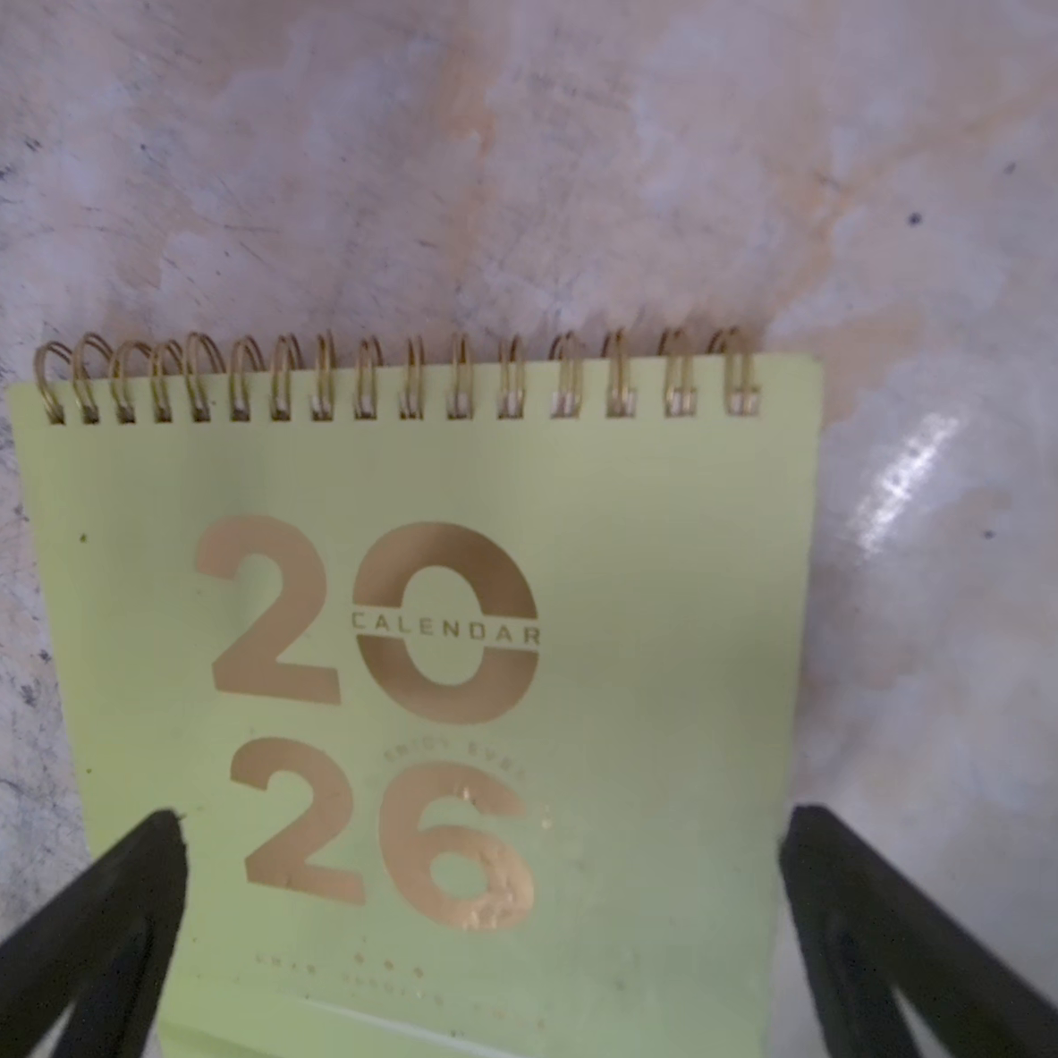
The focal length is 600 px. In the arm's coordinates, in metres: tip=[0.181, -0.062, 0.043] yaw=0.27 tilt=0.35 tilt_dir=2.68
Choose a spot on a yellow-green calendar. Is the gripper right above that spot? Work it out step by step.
Yellow-green calendar: pixel (614, 557)
Spot straight below the gripper: (506, 784)
Gap right in the picture ≈ 0.017 m
Gap up in the picture ≈ 0.043 m
Picture right, in the arm's axes = (cos(yaw), sin(yaw)) = (cos(0.27), sin(0.27)) = (0.964, 0.267)
Picture up, in the arm's axes = (-sin(yaw), cos(yaw)) = (-0.267, 0.964)
Move = gap right × picture right + gap up × picture up = 0.017 × (0.964, 0.267) + 0.043 × (-0.267, 0.964) = (0.005, 0.046) m
Target = tip + move = (0.181, -0.062) + (0.005, 0.046) = (0.186, -0.016) m
Distance to move = √(0.005² + 0.046²) = 0.046 m
Lined up (within 0.02 m)? 0.046 ≥ 0.02, so no
